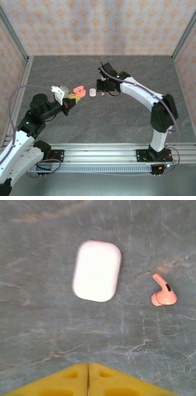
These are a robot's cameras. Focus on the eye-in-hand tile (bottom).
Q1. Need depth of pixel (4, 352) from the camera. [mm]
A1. approx. 273 millimeters

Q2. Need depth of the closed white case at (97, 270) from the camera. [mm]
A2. approx. 217 millimeters

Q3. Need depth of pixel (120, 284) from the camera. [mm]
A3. approx. 231 millimeters

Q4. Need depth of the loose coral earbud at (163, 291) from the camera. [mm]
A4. approx. 208 millimeters

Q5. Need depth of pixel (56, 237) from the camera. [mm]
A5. approx. 251 millimeters

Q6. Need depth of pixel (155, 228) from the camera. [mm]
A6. approx. 221 millimeters

